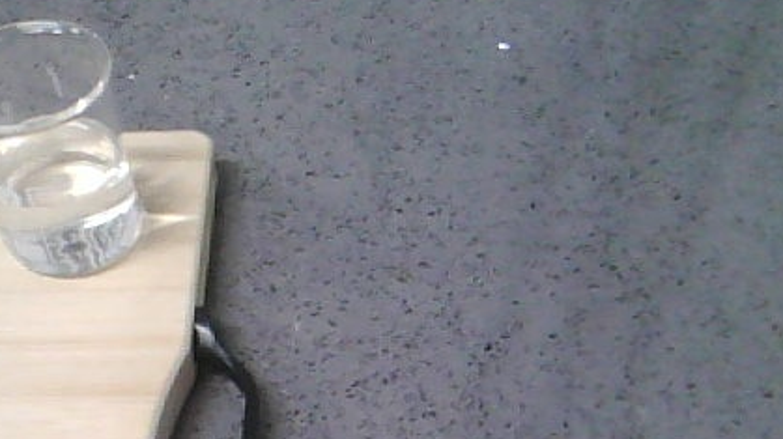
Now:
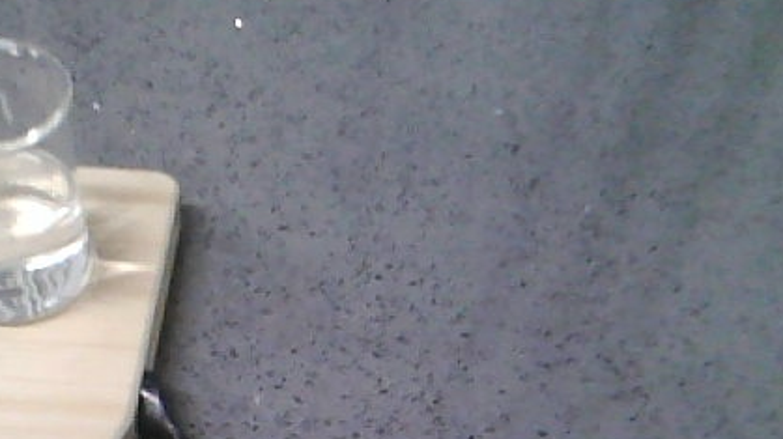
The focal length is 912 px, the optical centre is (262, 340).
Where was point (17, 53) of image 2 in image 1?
[61, 32]
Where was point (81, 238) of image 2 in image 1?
[130, 195]
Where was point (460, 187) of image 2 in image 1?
[471, 121]
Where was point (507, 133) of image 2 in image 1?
[514, 66]
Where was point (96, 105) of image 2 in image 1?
[131, 76]
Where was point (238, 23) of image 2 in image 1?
out of view
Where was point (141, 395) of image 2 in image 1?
[194, 328]
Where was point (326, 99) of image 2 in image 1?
[342, 50]
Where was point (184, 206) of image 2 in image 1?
[218, 161]
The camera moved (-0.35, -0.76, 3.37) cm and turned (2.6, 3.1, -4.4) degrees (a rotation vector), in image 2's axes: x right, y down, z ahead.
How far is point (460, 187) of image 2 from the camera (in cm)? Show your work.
Same point in image 1: (471, 121)
Lens distortion: small
Without the rotation = (471, 121) rotated by (-2.6, -3.1, 4.4) degrees = (432, 181)
Disparity in x = 432 - 460 = -28 px
Pixels from centre = 432 - 262 = 170 px
Depth = (focal length × move right - pixels from centre × move ahead) / disparity = (912 × (-0.35) - 170 × 3.37) / (-28) = (-319.2 - 572.9) / (-28) = -892.1 / (-28) = 31.9 cm
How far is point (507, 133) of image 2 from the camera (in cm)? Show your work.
Same point in image 1: (514, 66)
Lens distortion: small
Without the rotation = (514, 66) rotated by (-2.6, -3.1, 4.4) degrees = (477, 132)
Disparity in x = 477 - 507 = -30 px
Pixels from centre = 477 - 262 = 215 px
Depth = (focal length × move right - pixels from centre × move ahead) / disparity = (912 × (-0.35) - 215 × 3.37) / (-30) = (-319.2 - 724.55) / (-30) = -1043.75 / (-30) = 34.8 cm
